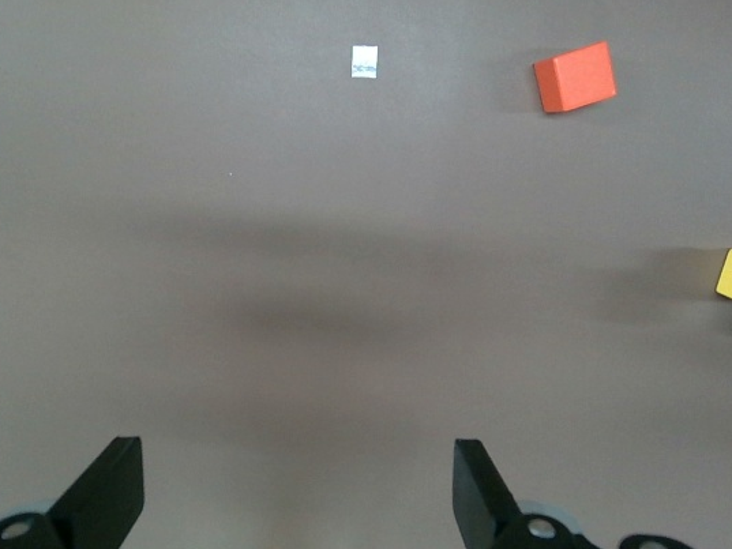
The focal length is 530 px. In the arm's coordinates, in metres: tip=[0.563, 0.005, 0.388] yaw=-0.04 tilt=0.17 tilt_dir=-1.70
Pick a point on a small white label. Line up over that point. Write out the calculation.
Small white label: pixel (364, 60)
Going straight down, the gripper lands at: (327, 215)
Offset right in the picture ~ 0.039 m
Offset up in the picture ~ 0.151 m
Picture right, in the arm's axes = (cos(yaw), sin(yaw)) = (cos(-0.04), sin(-0.04)) = (0.999, -0.040)
Picture up, in the arm's axes = (-sin(yaw), cos(yaw)) = (0.040, 0.999)
Move = offset right * picture right + offset up * picture up = 0.039 * (0.999, -0.040) + 0.151 * (0.040, 0.999) = (0.045, 0.149) m
New position = tip + move = (0.563, 0.005) + (0.045, 0.149) = (0.608, 0.154) m
Distance to move = sqrt(0.045**2 + 0.149**2) = 0.156 m
Already lined up (within 0.02 m)? 0.156 >= 0.02, so no
